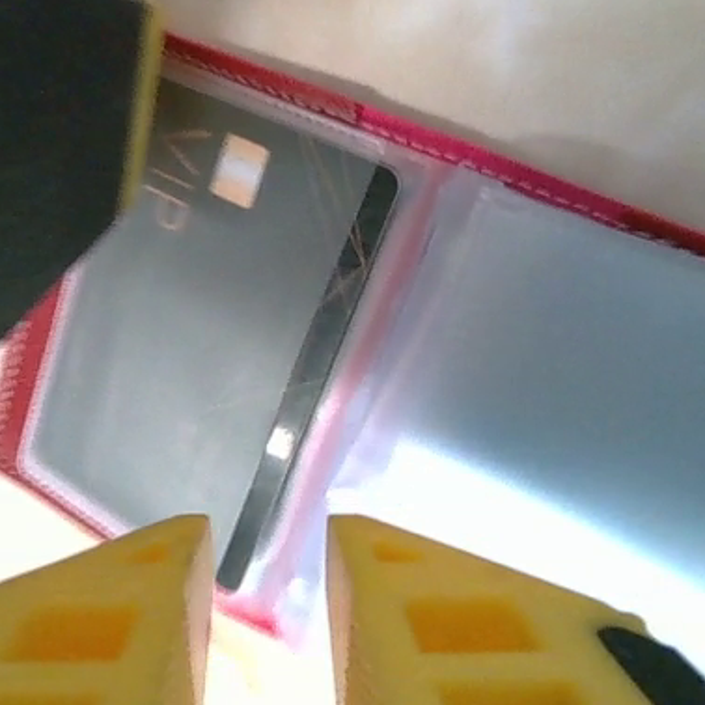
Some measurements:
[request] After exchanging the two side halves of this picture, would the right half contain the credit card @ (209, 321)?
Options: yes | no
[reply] yes
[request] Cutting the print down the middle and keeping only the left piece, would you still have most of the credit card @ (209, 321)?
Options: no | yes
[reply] yes
